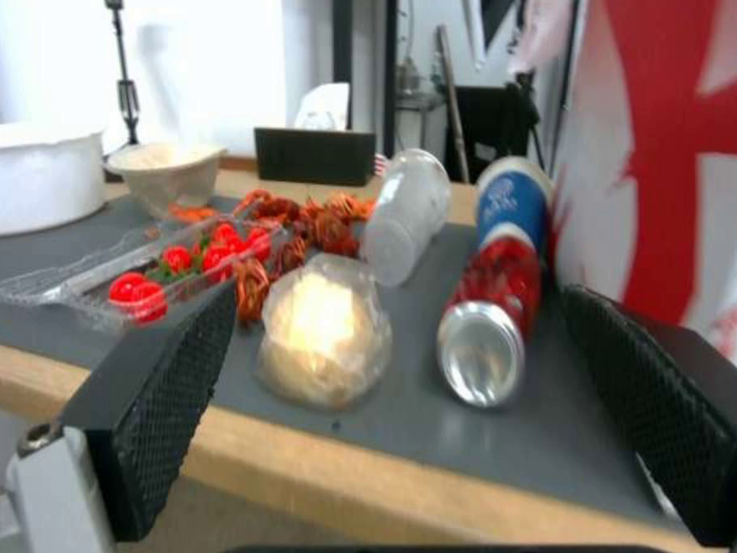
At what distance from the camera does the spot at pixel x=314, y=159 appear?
About 763 mm.

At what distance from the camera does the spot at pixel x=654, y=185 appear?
About 213 mm.

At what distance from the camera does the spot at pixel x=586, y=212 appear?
About 295 mm.

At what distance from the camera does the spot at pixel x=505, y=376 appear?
About 246 mm.

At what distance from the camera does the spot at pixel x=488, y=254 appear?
About 344 mm.

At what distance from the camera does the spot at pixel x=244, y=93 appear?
About 842 mm.

